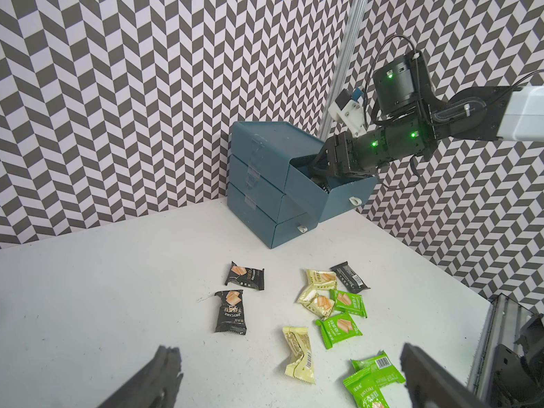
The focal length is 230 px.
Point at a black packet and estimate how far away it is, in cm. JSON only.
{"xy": [230, 322], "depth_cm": 40.1}
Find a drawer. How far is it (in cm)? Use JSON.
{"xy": [263, 194], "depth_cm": 53.8}
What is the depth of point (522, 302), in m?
0.61
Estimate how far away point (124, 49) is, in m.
0.41
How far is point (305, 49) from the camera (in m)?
0.69
